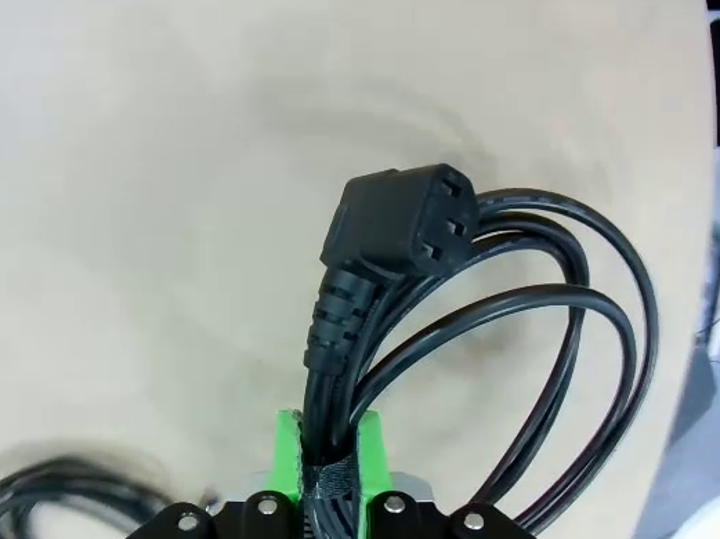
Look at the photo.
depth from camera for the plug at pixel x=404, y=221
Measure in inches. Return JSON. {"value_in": 4.2}
